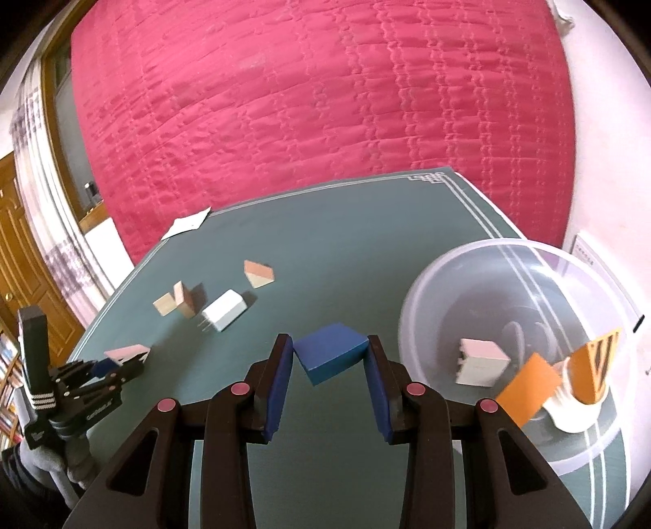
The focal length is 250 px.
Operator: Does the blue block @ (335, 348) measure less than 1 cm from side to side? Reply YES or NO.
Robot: NO
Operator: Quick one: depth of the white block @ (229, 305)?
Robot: Approx. 26.2 cm
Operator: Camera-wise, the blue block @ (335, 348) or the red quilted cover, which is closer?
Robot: The blue block
